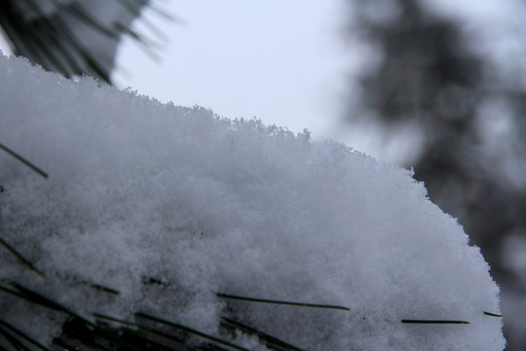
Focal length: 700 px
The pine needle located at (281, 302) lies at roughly 235 millimetres from the camera.
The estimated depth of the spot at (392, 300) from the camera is 262 millimetres.
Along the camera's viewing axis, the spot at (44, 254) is 228 millimetres out.
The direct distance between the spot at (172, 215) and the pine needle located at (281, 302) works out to 52 millimetres.
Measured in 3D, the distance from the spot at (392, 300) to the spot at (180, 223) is 84 millimetres.
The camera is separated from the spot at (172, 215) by 255 millimetres.
